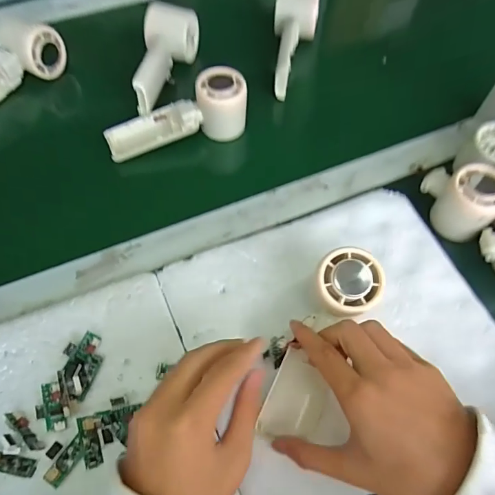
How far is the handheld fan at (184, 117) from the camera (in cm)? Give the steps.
Edge pixels: (104, 132), (247, 103)
Real size: about 16.6 cm
Size in pixels = sqrt((247 - 104)^2 + (132 - 103)^2) = 146 px
Focal length: about 390 px
Distance = focal length * real size / size in pixels = 390 * 16.6 / 146 = 44.3 cm
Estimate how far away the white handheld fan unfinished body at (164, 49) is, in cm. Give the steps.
Edge pixels: (166, 3), (145, 116)
Real size: about 13.9 cm
Size in pixels = sqrt((166 - 145)^2 + (116 - 3)^2) = 115 px
Distance = focal length * real size / size in pixels = 390 * 13.9 / 115 = 47.1 cm
